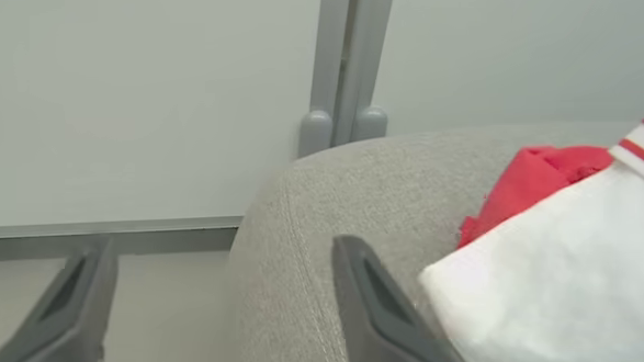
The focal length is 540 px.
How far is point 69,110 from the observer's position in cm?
59.1

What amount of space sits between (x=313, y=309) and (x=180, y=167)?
430 mm

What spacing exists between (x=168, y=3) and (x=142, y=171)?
8.43 inches

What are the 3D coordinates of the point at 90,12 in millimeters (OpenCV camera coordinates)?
(-242, -180, 540)

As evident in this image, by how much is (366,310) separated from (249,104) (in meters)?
0.58

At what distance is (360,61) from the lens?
65.9 cm

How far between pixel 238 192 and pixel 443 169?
1.301ft

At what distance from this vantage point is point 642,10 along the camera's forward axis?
0.71 m

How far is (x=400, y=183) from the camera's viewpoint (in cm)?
35.4

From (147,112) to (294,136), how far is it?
7.32 inches

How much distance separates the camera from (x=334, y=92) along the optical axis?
0.67 m

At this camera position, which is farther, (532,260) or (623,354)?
(532,260)

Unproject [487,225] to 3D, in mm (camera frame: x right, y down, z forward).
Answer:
(69, 19, 248)

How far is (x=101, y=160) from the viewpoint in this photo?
63.7 centimetres

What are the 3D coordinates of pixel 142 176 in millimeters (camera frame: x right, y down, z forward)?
(-229, -7, 664)

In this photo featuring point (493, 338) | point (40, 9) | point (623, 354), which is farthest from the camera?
point (40, 9)

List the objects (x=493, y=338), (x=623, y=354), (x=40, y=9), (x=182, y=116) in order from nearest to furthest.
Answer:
(x=623, y=354) < (x=493, y=338) < (x=40, y=9) < (x=182, y=116)

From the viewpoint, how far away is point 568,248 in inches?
7.95

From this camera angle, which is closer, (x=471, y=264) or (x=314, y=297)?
(x=471, y=264)

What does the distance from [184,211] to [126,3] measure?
0.926ft

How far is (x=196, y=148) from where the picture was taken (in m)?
0.66

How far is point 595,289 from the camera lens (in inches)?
7.27
